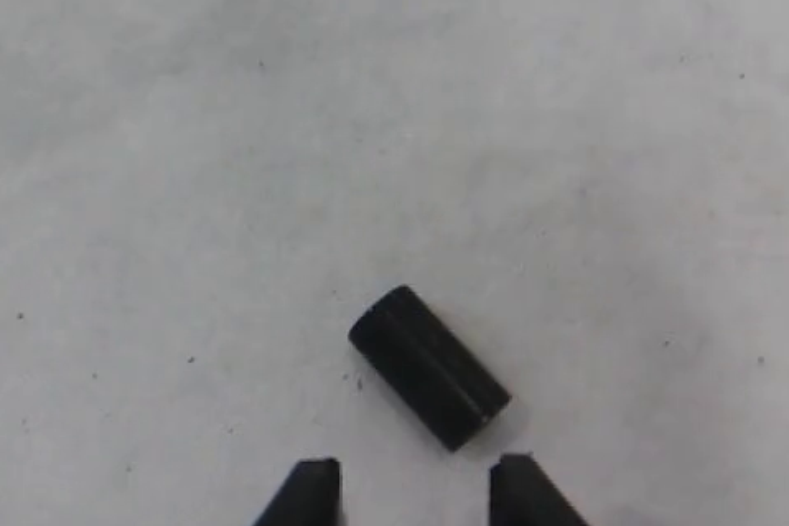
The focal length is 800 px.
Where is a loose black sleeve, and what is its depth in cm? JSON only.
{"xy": [430, 368], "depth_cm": 16.4}
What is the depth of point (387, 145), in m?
0.191
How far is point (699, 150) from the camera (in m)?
0.190
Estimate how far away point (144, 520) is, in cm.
17.2
